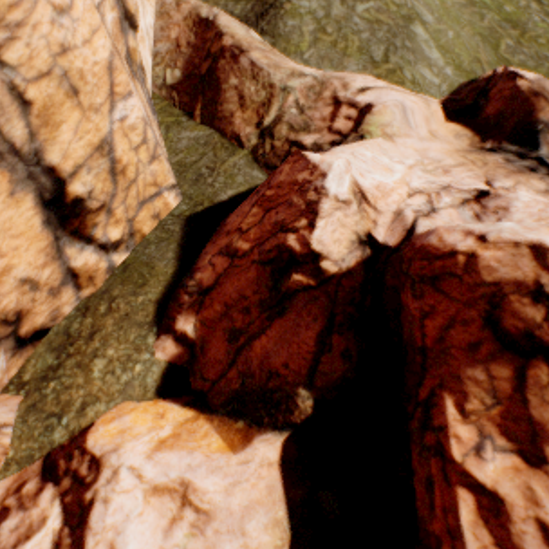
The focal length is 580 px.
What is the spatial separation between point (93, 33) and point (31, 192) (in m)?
4.25

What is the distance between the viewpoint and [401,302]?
43.1ft

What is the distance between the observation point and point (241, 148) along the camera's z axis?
67.8 ft

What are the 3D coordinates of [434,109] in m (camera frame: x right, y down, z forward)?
(5.98, -6.27, 21.15)

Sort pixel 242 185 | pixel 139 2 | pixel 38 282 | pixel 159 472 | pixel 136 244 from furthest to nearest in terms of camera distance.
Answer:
pixel 139 2 → pixel 242 185 → pixel 136 244 → pixel 38 282 → pixel 159 472

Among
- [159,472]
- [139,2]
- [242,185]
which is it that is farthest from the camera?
[139,2]

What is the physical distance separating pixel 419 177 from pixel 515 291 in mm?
6946

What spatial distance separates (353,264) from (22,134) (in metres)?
8.32

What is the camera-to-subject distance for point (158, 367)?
15576mm

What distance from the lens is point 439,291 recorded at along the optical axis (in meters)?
11.7

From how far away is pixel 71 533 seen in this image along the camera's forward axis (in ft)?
40.3

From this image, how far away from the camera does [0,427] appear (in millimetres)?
14481

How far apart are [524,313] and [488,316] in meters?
0.64

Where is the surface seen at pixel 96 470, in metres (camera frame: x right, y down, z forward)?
(-3.81, 4.06, 12.93)

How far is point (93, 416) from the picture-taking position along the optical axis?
1466 centimetres

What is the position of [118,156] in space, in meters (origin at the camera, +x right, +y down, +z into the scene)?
(-4.41, -3.38, 15.82)

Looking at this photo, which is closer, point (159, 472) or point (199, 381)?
point (159, 472)

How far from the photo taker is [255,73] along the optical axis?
20823 mm

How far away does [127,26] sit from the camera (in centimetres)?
1625

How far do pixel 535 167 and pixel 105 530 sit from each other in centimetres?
1551

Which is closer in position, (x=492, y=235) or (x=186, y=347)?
(x=492, y=235)

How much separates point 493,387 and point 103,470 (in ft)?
26.7

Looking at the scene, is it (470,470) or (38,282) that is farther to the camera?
(38,282)
